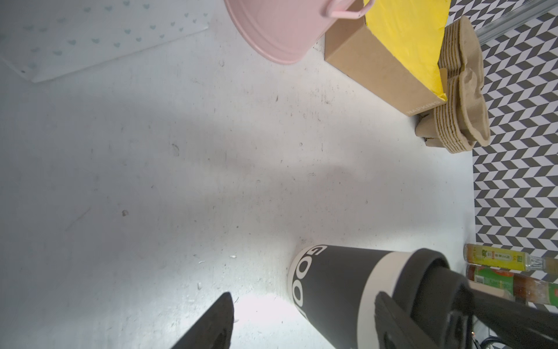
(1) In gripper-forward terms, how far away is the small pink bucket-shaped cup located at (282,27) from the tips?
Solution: about 137 mm
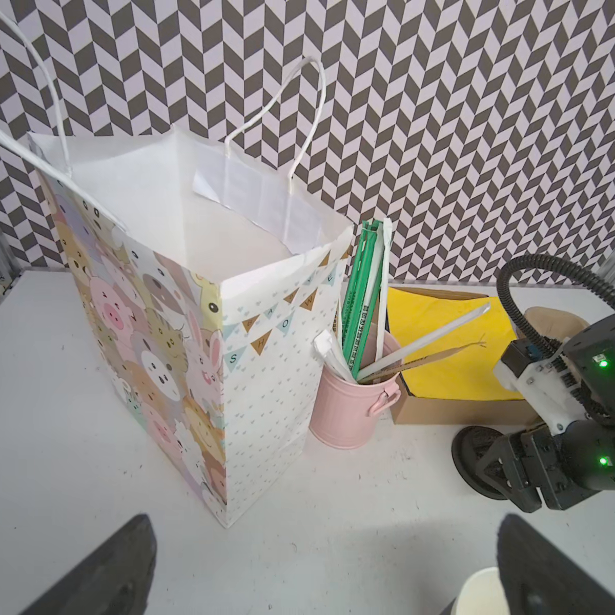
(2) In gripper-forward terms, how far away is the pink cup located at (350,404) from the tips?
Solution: about 236 mm
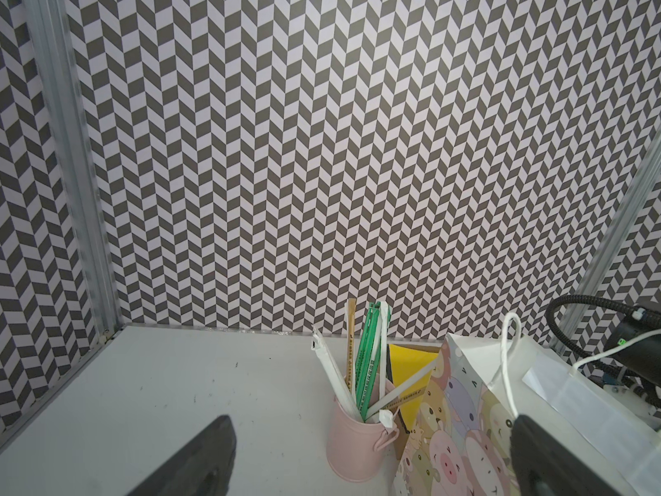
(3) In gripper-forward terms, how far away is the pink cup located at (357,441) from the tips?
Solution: about 180 mm
